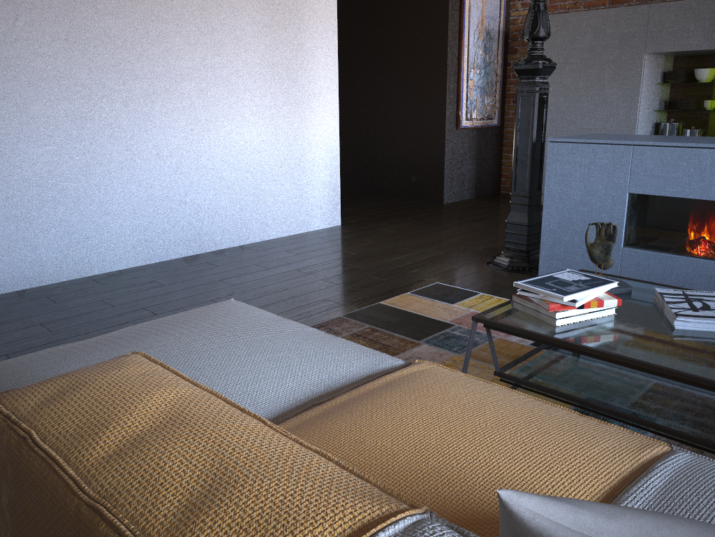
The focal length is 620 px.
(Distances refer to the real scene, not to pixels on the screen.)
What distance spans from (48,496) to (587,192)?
3242 millimetres

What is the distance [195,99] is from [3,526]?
12.3ft

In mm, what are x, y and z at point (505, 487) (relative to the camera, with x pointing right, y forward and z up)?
(255, 1070, -371)

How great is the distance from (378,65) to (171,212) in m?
3.45

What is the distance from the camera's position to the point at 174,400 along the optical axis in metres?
0.91

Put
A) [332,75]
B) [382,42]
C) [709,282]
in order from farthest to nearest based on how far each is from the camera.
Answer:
1. [382,42]
2. [332,75]
3. [709,282]

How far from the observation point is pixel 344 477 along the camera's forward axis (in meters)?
0.73

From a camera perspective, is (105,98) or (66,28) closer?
(66,28)

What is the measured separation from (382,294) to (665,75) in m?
3.90

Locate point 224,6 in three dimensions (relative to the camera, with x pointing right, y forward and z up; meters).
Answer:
(-0.92, 4.29, 1.84)

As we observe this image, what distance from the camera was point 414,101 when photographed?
652 centimetres

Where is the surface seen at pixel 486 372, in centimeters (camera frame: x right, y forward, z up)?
(51, 247, -40)

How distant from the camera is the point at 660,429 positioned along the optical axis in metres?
1.64

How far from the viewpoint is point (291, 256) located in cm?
438

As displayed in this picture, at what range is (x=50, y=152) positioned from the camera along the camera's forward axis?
3.65m

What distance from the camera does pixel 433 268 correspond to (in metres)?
4.05

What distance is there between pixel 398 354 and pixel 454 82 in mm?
4353

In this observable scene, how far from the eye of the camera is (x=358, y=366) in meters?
1.70

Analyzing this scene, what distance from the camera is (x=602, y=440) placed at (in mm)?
1260

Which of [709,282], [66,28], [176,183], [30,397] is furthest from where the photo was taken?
[176,183]

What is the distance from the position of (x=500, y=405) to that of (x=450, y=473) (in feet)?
1.08

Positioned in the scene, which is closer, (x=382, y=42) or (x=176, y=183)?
(x=176, y=183)

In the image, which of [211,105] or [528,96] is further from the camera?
[211,105]
